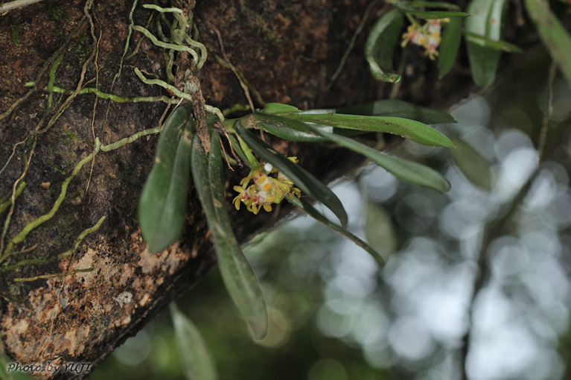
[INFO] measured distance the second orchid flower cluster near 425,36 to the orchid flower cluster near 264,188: 0.178 m
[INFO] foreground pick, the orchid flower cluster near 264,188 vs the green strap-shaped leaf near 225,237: the green strap-shaped leaf
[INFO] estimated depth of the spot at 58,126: 0.290 m
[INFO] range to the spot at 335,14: 0.394 m
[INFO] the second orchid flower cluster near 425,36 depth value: 0.413 m
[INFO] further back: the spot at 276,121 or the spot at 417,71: the spot at 417,71
